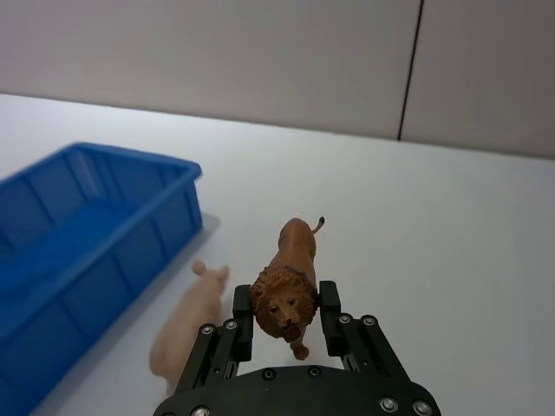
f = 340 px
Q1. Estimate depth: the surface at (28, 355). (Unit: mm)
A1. approx. 210 mm

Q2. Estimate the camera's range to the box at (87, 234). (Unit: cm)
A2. approx. 36.6 cm

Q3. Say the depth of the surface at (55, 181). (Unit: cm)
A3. approx. 37.0 cm

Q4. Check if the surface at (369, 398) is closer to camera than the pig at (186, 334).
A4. yes

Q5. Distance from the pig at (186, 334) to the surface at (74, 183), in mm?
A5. approx. 277 mm

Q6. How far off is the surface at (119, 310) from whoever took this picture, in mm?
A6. approx. 280 mm

